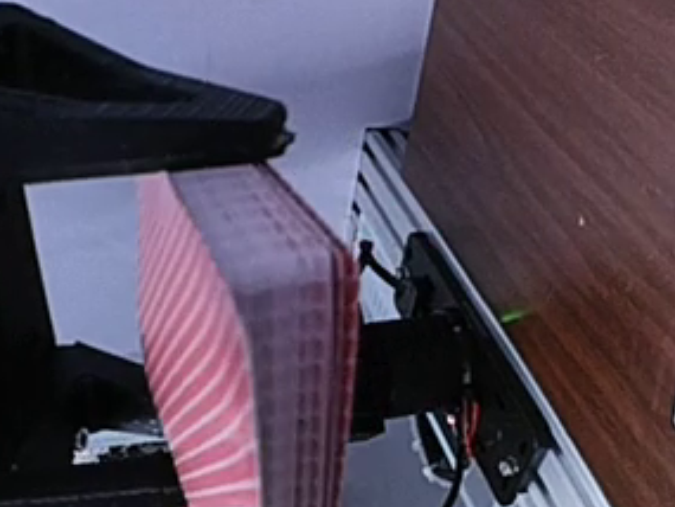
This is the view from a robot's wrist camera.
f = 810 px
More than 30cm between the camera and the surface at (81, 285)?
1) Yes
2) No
1
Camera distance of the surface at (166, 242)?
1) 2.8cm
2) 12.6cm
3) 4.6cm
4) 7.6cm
2
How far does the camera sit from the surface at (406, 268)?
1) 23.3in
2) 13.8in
1
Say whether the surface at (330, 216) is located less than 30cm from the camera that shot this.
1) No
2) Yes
1
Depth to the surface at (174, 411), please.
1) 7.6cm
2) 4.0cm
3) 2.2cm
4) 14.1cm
4
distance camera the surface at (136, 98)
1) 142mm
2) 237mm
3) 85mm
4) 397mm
1
